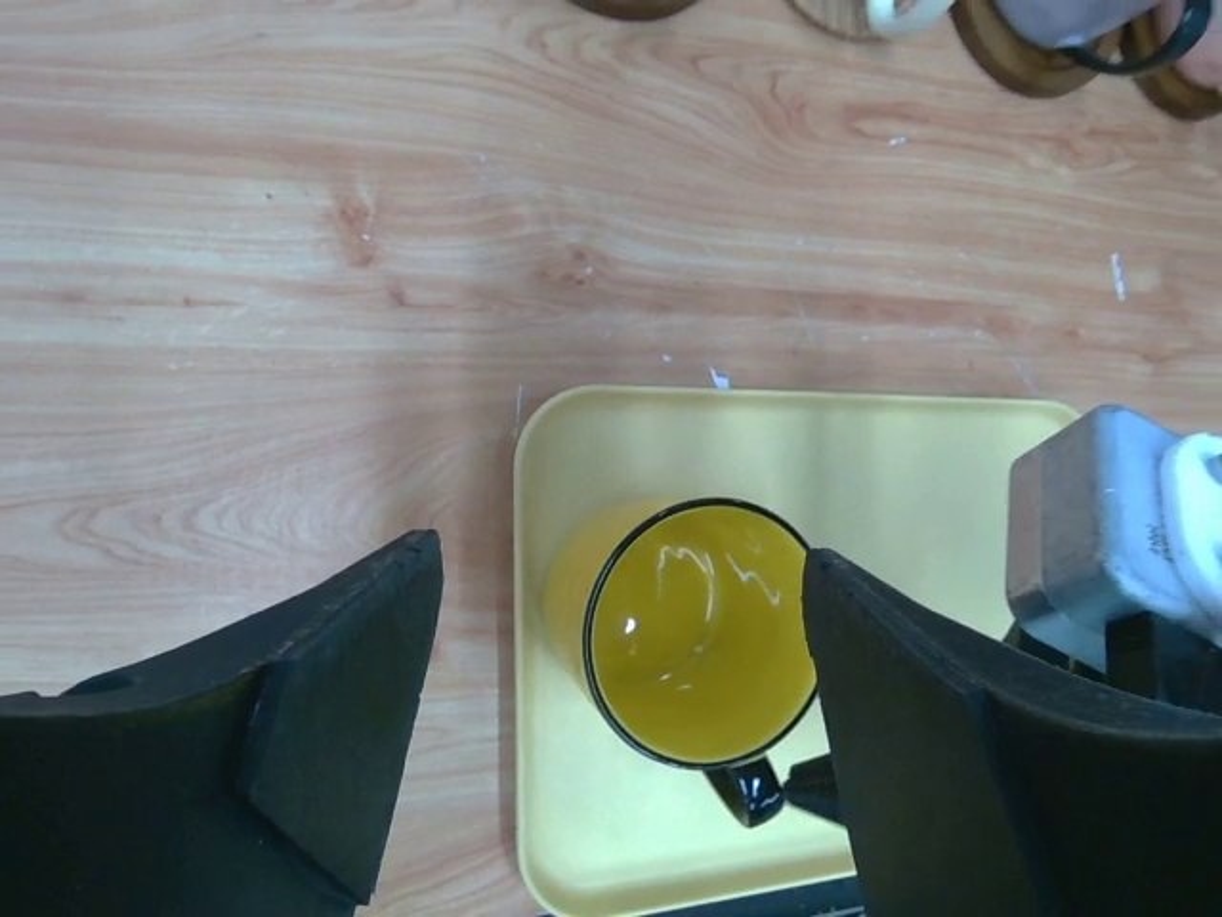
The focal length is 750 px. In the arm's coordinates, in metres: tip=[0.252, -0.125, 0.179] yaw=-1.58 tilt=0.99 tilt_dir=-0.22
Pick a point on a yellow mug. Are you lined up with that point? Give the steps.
Yellow mug: at (673, 602)
Where the gripper would land if lowered straight down: (504, 540)
Offset right in the image ≈ 0.071 m
Offset up in the image ≈ -0.025 m
Image right, in the arm's axes = (cos(yaw), sin(yaw)) = (cos(-1.58), sin(-1.58)) = (-0.009, -1.000)
Image up, in the arm's axes = (-sin(yaw), cos(yaw)) = (1.000, -0.009)
Move = offset right * image right + offset up * image up = 0.071 * (-0.009, -1.000) + (-0.025) * (1.000, -0.009) = (-0.026, -0.071) m
New position = tip + move = (0.252, -0.125) + (-0.026, -0.071) = (0.226, -0.196) m
Distance to move = sqrt((-0.026)^2 + (-0.071)^2) = 0.076 m
Lined up (within 0.02 m)? 0.076 >= 0.02, so no
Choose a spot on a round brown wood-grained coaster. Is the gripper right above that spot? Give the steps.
Round brown wood-grained coaster: at (1033, 71)
Where the gripper would land if lowered straight down: (504, 540)
Offset right in the image ≈ 0.264 m
Offset up in the image ≈ 0.247 m
Image right, in the arm's axes = (cos(yaw), sin(yaw)) = (cos(-1.58), sin(-1.58)) = (-0.009, -1.000)
Image up, in the arm's axes = (-sin(yaw), cos(yaw)) = (1.000, -0.009)
Move = offset right * image right + offset up * image up = 0.264 * (-0.009, -1.000) + 0.247 * (1.000, -0.009) = (0.245, -0.266) m
New position = tip + move = (0.252, -0.125) + (0.245, -0.266) = (0.497, -0.391) m
Distance to move = sqrt(0.245^2 + (-0.266)^2) = 0.362 m
Lined up (within 0.02 m)? 0.362 >= 0.02, so no
